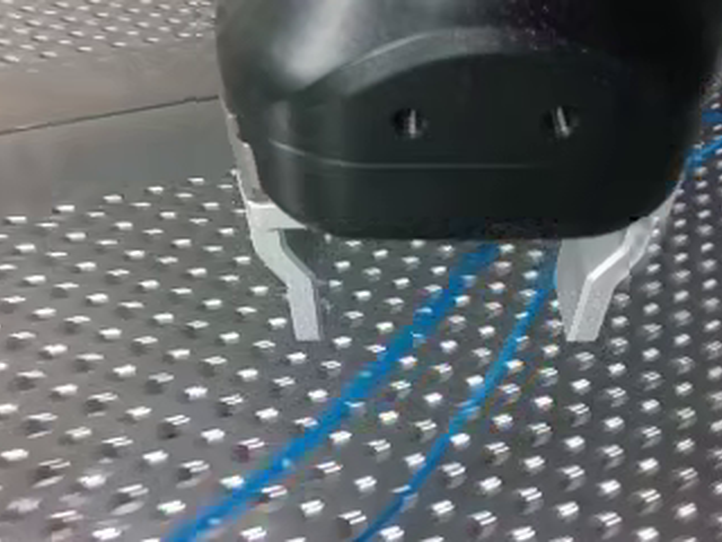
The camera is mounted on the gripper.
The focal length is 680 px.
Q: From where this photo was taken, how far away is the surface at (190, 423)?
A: The depth is 24.7 centimetres.
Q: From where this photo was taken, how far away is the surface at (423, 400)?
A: The depth is 26.4 centimetres.
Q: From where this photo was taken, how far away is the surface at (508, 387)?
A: The depth is 27.2 centimetres.
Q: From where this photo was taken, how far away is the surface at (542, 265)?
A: The depth is 32.5 centimetres.
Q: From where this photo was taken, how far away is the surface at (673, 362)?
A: The depth is 29.2 centimetres.
